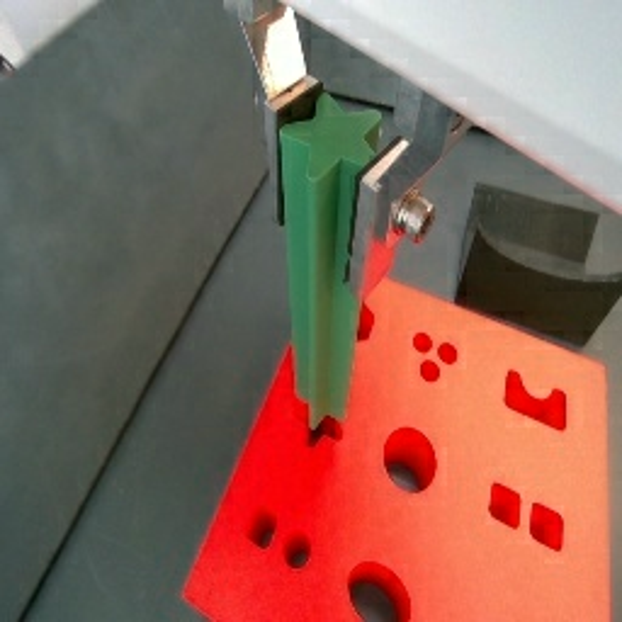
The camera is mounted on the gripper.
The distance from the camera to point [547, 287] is 33.0 centimeters.
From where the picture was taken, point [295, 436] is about 27.3 centimeters away.
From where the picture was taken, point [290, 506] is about 25.0 centimeters away.
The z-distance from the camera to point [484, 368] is 29.0 centimeters.
